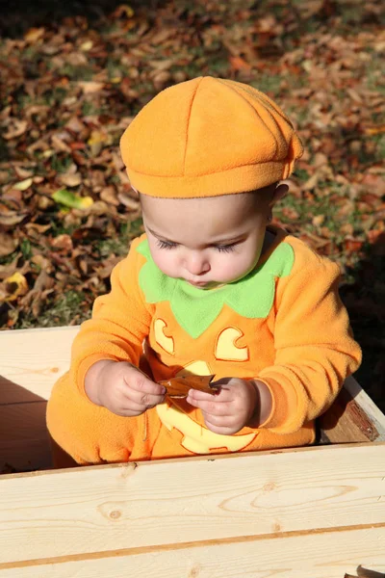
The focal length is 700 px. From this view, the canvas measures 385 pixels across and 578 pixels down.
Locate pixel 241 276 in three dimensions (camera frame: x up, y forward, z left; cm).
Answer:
(3, 170, -12)

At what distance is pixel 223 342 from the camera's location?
5.94 ft

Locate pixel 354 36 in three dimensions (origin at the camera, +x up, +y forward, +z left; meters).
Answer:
(2.16, 5.98, -1.38)

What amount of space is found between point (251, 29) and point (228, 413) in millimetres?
5187

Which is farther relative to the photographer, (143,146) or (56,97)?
(56,97)

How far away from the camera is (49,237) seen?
10.8 feet

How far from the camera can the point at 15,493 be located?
1.49 m

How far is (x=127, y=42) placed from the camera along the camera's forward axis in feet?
19.0

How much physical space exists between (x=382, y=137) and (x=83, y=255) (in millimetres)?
2248

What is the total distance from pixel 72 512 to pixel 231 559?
409 millimetres

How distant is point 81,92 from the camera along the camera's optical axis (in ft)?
15.8

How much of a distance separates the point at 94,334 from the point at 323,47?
15.1ft

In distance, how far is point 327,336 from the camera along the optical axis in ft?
5.64

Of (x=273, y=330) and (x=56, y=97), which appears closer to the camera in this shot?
(x=273, y=330)

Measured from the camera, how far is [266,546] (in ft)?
5.48

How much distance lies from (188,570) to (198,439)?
1.08 feet

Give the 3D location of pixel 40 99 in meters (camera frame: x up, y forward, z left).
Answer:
(1.27, 4.71, 1.02)

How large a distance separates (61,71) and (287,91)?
166 cm

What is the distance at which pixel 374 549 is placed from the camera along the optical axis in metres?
1.74

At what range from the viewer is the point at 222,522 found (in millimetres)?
1624

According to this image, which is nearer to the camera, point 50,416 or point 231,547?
point 231,547

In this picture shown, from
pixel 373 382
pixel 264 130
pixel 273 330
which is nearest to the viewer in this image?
pixel 264 130

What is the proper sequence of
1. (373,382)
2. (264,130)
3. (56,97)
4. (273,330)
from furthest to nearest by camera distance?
(56,97) > (373,382) > (273,330) > (264,130)
